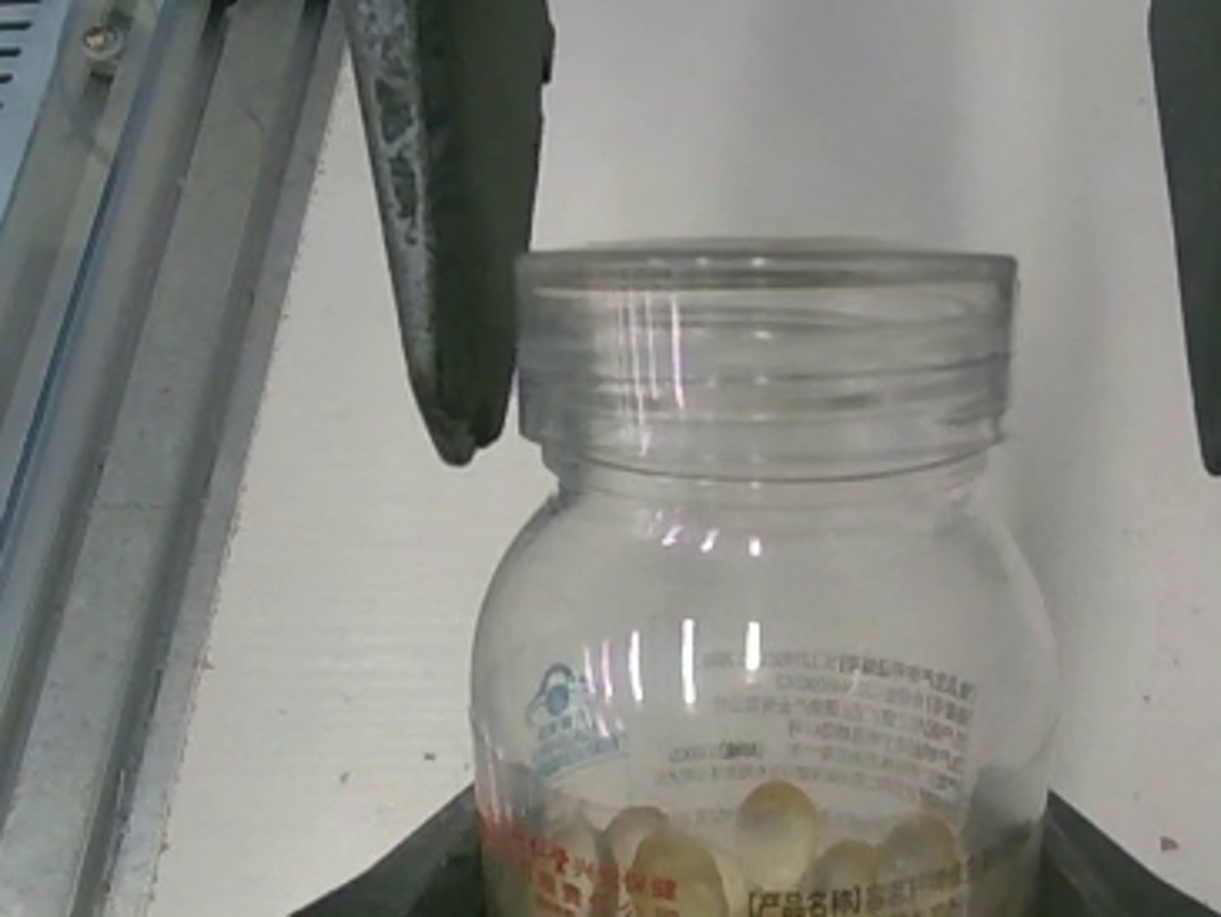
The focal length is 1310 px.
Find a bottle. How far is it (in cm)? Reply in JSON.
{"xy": [767, 650], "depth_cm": 9.5}
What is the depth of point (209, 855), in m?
0.298
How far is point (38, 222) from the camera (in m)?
0.373
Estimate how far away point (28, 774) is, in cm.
31.0
